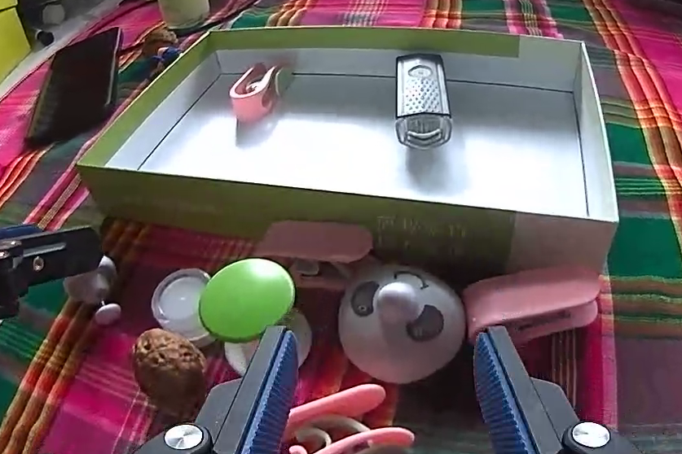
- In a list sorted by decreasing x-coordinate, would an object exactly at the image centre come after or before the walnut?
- Before
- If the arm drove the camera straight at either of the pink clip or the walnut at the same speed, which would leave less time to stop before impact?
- The walnut
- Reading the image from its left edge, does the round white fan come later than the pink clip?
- Yes
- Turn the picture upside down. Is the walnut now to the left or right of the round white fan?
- Right
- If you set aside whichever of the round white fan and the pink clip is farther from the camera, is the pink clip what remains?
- No
